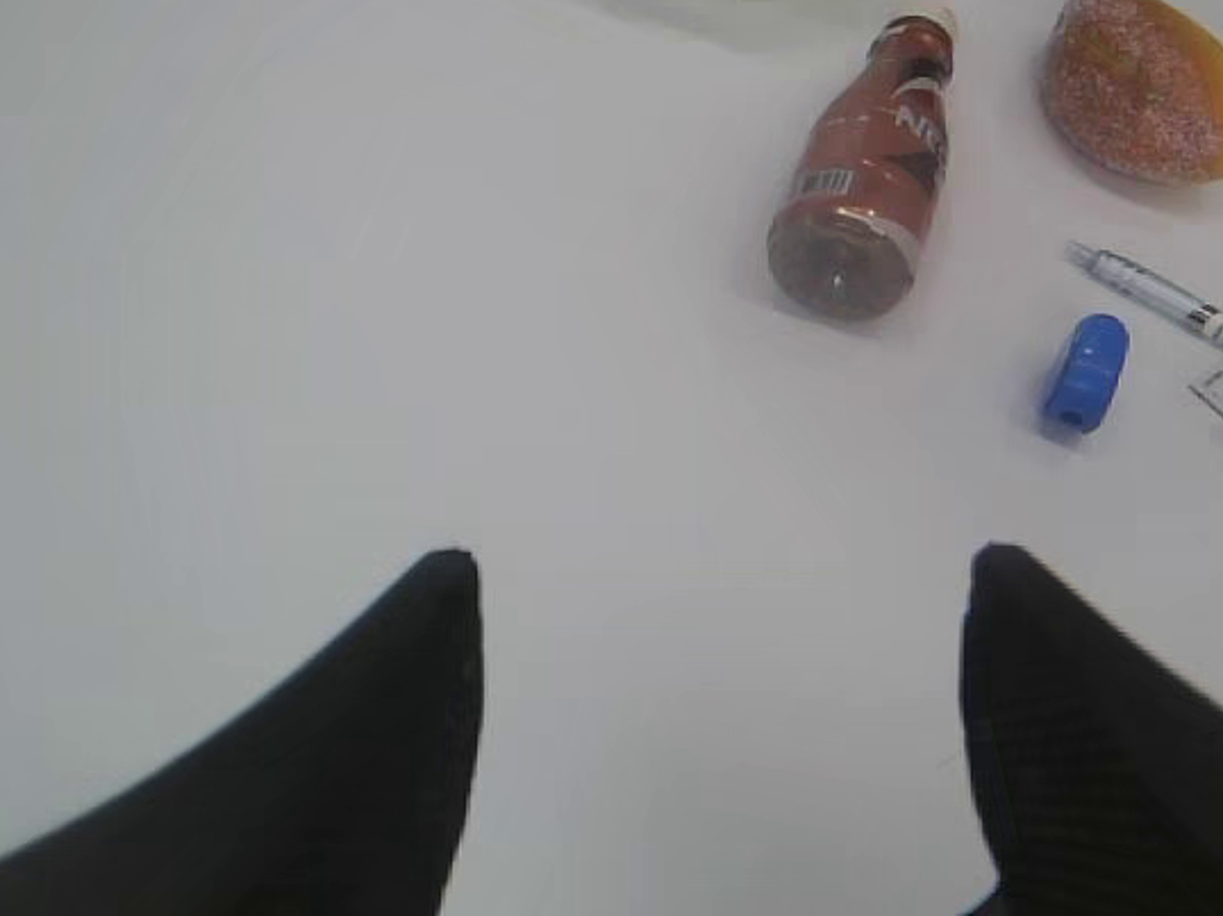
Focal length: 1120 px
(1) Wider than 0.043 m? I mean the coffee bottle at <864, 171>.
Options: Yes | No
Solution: Yes
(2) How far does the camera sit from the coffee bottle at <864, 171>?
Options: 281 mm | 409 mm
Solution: 409 mm
